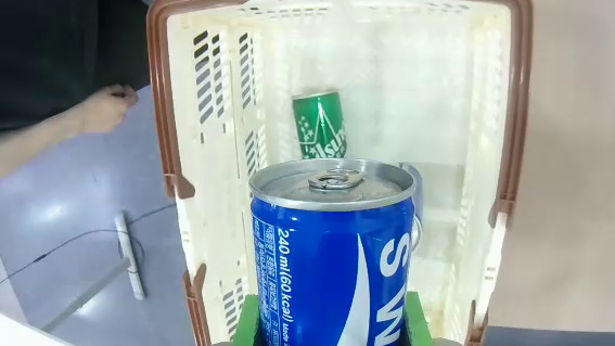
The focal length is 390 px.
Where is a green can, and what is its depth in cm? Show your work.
Pixel: (317, 112)
Edges: (297, 130), (343, 122)
Span in pixels = √((343 − 297)² + (130 − 122)²) = 47 px
Actual span ≈ 5.0 cm
Depth = focal length × actual span ÷ span in pixels = 390 × 5.0 ÷ 47 = 41.5 cm
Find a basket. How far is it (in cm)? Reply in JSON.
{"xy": [423, 52], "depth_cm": 38.1}
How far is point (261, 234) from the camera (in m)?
0.111
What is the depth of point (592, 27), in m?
0.312
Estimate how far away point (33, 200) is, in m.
1.950
